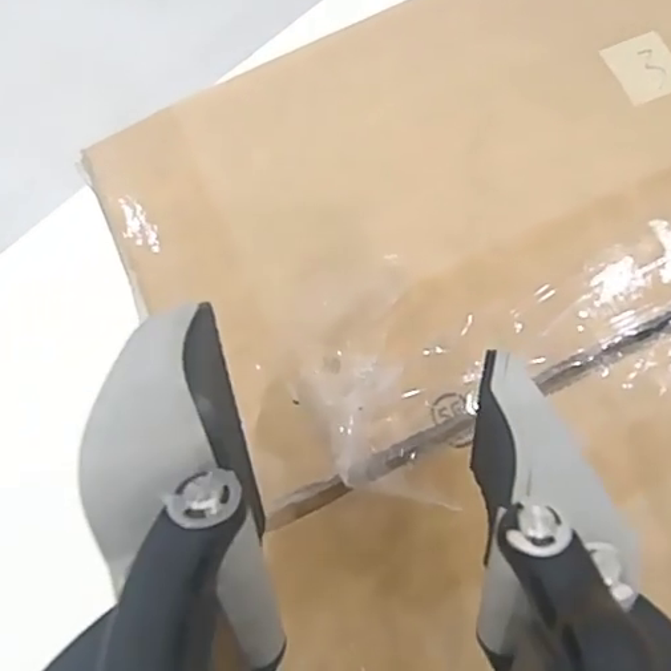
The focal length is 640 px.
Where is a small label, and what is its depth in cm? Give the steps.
Location: (649, 69)
Opposite edges: (625, 40), (664, 96)
Size in the image = sqrt((664 - 625)**2 + (96 - 40)**2) = 68 px
Real size ~ 2.0 cm
Distance = focal length * real size / size in the image = 640 * 2.0 / 68 = 18.8 cm
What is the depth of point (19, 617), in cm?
31.3
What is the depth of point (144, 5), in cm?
108.1
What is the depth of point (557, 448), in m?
0.109
